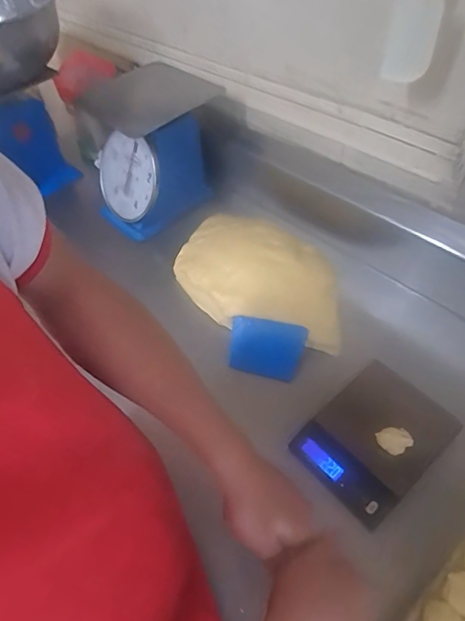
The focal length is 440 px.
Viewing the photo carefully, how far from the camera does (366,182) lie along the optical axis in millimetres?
827

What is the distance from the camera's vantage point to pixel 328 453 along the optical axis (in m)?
0.627

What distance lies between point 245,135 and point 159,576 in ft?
2.857

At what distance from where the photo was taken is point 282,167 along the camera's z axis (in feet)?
3.012

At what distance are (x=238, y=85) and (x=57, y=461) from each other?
3.165 ft

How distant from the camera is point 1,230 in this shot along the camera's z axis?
1.051 feet

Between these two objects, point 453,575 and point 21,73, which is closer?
point 453,575

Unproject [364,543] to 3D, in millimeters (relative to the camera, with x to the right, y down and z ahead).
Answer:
(174, 306, 580)

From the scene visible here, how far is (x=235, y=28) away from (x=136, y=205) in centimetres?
51.2

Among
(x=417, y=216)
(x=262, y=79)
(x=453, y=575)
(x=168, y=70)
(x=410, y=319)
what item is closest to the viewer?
(x=453, y=575)

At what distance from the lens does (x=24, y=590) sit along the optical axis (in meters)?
0.247

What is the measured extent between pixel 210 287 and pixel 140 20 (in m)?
0.834

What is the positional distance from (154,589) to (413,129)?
0.790 m

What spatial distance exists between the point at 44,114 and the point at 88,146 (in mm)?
129

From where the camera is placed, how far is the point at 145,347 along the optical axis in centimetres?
42.1

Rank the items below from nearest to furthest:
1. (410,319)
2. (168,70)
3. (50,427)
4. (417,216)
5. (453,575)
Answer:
(50,427) → (453,575) → (417,216) → (410,319) → (168,70)

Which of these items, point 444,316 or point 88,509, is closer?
point 88,509

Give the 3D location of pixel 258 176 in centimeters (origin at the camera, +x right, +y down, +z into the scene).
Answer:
(6.0, -31.1, 102.0)

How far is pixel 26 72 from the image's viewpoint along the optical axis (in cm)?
93.6

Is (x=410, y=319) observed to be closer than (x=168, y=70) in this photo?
Yes

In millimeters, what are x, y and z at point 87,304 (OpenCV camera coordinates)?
(-136, -5, 414)

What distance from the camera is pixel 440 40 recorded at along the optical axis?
2.315 ft

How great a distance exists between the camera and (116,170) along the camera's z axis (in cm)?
102.3
